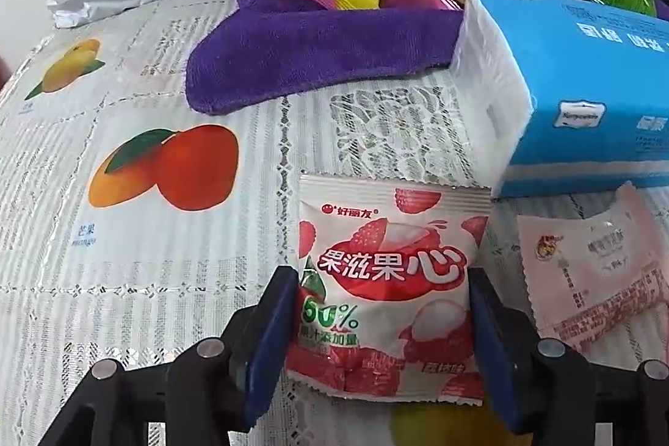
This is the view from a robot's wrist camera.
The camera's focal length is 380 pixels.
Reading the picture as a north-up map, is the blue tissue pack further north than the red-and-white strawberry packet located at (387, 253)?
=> yes
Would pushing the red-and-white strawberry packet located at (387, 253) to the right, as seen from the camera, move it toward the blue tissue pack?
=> yes
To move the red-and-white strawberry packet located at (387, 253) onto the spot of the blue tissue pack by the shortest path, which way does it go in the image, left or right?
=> right
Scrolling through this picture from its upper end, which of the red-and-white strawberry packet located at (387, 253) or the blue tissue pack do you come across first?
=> the blue tissue pack
